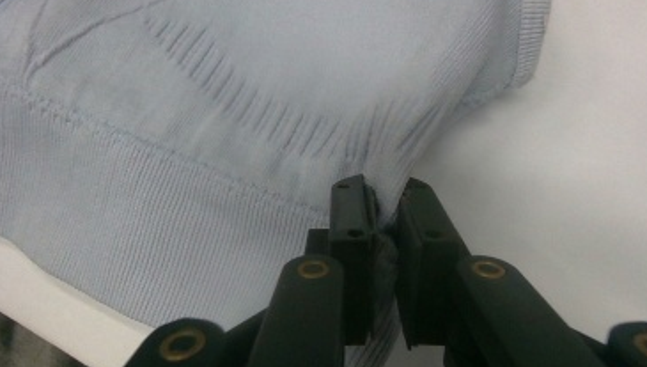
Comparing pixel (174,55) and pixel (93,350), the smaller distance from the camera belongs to pixel (93,350).
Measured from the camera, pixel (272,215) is 12.1 centimeters away.
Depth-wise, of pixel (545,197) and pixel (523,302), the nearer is pixel (523,302).
